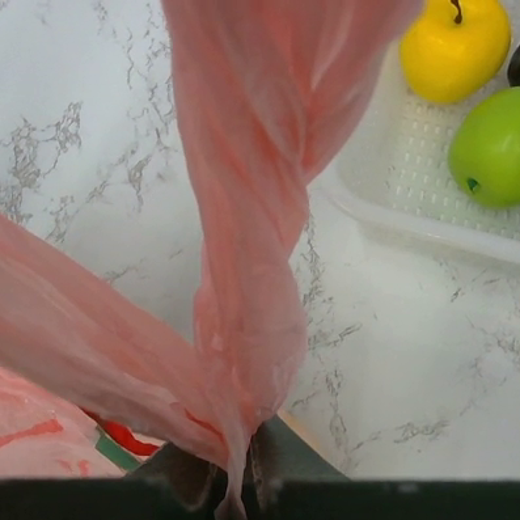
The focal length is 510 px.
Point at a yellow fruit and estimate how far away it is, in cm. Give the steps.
Pixel: (453, 49)
Edge pixels: (400, 52), (507, 52)
Span in the image = 507 - 400 = 107 px
Actual span ~ 7.6 cm
Depth = focal length * actual span / span in the image = 510 * 7.6 / 107 = 36.2 cm
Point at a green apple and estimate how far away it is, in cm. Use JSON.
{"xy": [515, 144], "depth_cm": 33.3}
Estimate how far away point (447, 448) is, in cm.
35.8
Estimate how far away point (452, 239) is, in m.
0.290
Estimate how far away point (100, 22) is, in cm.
48.3
